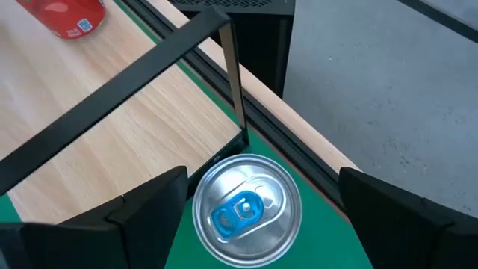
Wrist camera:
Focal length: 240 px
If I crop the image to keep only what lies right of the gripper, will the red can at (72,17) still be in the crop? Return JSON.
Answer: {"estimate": "no"}
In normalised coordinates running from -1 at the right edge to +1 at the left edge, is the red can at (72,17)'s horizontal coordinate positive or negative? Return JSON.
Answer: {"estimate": "positive"}
